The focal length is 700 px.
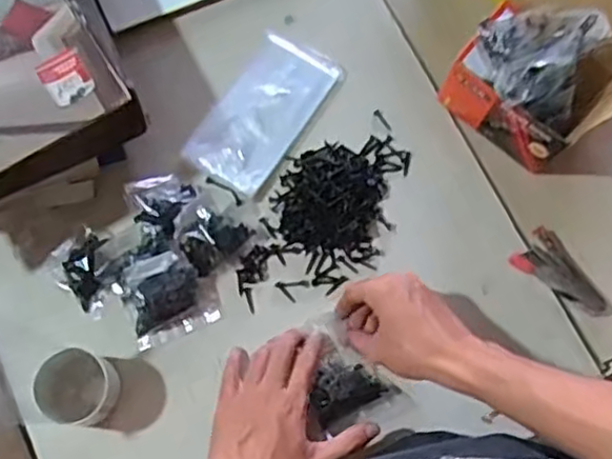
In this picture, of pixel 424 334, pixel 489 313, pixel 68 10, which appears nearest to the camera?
pixel 424 334

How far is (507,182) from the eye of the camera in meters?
0.667

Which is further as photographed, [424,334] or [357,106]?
[357,106]

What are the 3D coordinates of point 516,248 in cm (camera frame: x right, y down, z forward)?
(19.5, 1.8, 64.9)

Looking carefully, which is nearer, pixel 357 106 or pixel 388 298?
pixel 388 298

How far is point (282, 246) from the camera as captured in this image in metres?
0.637

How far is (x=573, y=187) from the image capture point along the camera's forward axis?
2.186 feet

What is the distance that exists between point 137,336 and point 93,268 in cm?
7.0

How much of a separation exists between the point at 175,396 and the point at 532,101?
1.305 ft

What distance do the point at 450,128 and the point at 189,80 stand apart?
0.846 feet

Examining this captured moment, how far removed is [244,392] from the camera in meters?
0.549

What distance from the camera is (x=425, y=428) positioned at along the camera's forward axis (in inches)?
23.67

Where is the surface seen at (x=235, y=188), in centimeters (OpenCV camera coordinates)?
(-6.5, -3.7, 64.0)

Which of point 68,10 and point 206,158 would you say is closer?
point 68,10

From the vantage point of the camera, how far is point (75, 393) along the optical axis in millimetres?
588

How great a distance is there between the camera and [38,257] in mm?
621

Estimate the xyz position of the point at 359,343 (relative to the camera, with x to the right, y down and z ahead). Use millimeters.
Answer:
(45, 96, 583)

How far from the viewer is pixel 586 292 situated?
0.642 metres

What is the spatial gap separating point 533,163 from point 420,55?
0.155 metres

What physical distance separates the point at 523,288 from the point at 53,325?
0.424m

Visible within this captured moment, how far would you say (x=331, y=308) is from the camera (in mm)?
625

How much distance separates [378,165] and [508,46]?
0.504 feet

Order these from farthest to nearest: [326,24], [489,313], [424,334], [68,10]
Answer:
[326,24] → [489,313] → [68,10] → [424,334]
